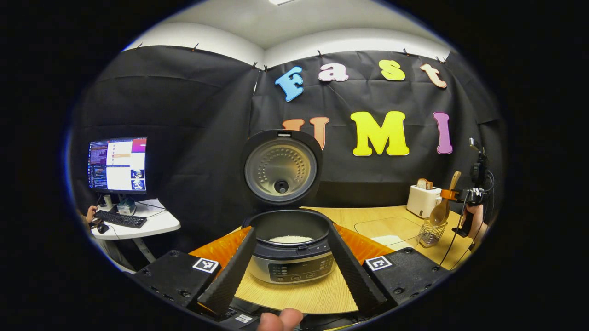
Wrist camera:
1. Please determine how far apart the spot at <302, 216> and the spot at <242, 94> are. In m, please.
about 1.093 metres
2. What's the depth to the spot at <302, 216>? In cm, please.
about 34.2 centimetres
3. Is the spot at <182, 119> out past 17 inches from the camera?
yes
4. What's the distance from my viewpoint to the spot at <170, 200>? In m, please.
about 0.657 metres
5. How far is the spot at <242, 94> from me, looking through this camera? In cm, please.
about 96.5 centimetres
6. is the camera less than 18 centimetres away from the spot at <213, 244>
yes
